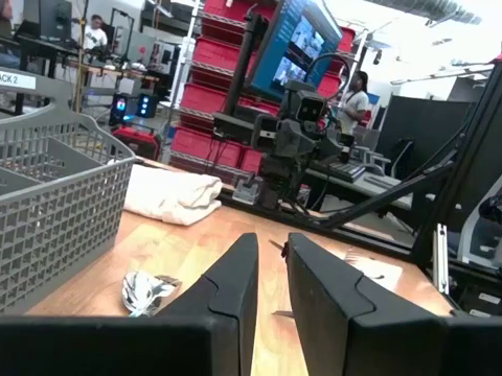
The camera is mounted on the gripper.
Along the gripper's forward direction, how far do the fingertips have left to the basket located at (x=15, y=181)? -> 7.7 inches
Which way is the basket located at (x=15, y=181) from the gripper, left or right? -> left
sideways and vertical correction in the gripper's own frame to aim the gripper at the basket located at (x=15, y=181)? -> 8.6 inches to the left / 1.6 inches down
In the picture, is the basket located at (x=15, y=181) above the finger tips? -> yes
